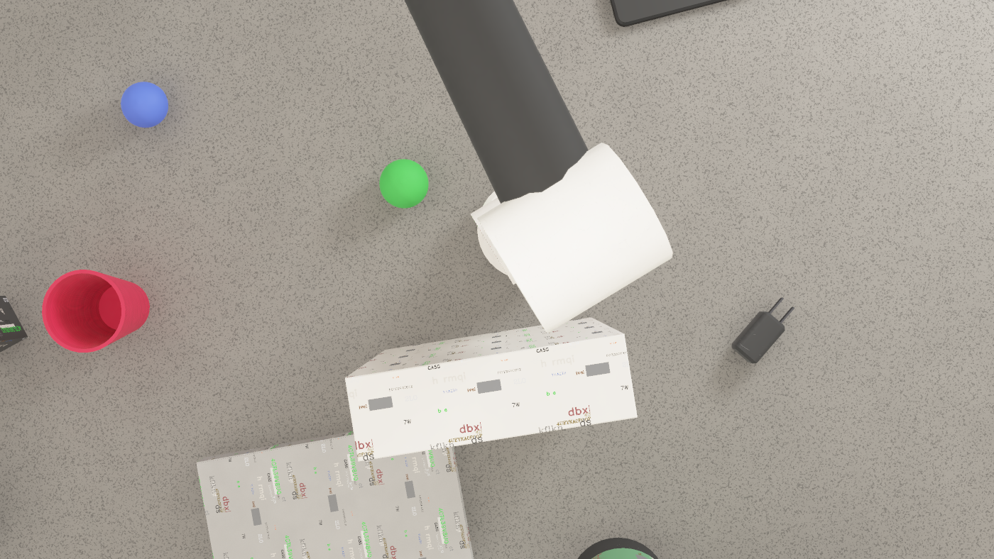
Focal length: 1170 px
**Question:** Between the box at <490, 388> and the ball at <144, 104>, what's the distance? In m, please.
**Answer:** 0.439

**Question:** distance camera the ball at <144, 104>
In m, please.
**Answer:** 1.000

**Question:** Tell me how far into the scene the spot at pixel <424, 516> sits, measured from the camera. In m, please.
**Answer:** 1.015

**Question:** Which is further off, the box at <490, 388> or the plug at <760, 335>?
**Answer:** plug

